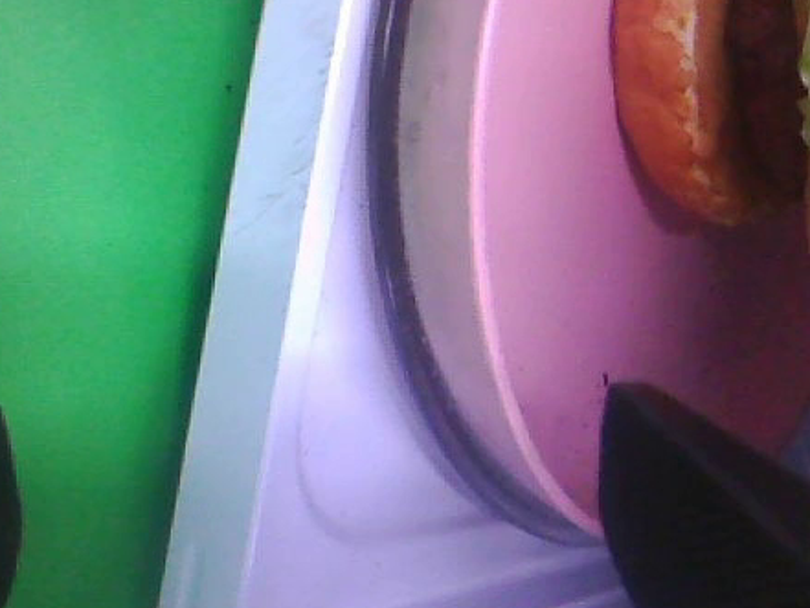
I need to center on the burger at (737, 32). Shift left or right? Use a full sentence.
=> In this image, the burger at (737, 32) sits on the gripper's right.
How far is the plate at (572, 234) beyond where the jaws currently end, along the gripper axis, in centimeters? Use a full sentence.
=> Ignoring sideways offset, the plate at (572, 234) is ahead of the fingertips along the gripper's pointing direction by 10.9 centimeters.
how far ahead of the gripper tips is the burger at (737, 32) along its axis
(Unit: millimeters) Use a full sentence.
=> Measured along the approach axis, the fingertips are short of the burger at (737, 32) by 112 millimeters.
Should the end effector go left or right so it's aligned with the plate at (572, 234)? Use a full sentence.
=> Measured against the claw, the plate at (572, 234) lies right.
